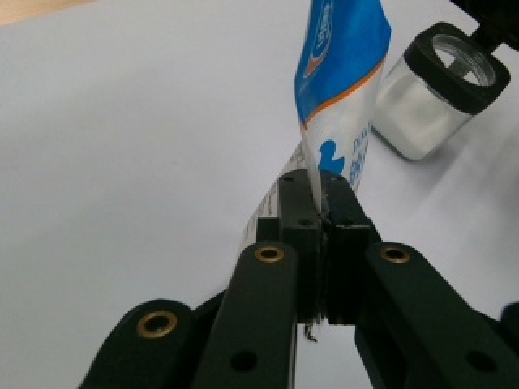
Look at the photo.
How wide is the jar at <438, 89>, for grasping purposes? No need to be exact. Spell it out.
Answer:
Seven centimetres.
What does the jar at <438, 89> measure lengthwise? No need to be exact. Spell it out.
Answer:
Ten centimetres.
